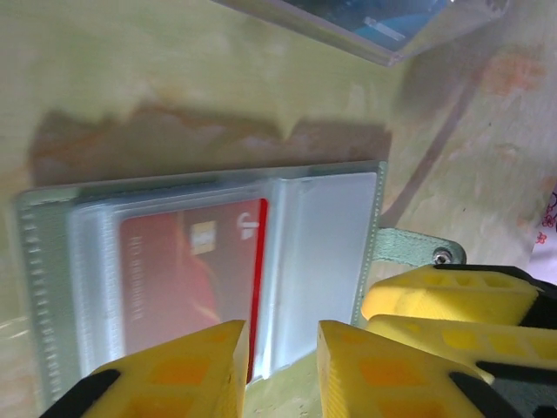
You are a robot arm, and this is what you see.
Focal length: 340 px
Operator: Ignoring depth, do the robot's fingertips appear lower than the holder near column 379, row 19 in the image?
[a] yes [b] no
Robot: a
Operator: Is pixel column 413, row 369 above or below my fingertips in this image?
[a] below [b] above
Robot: a
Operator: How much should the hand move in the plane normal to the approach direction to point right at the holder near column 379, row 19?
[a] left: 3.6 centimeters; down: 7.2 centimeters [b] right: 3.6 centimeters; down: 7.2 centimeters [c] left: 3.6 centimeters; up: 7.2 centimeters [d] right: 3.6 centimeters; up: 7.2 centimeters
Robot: d
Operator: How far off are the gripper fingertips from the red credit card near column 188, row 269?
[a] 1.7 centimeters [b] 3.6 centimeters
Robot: b
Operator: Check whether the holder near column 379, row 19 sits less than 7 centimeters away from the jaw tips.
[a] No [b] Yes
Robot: a
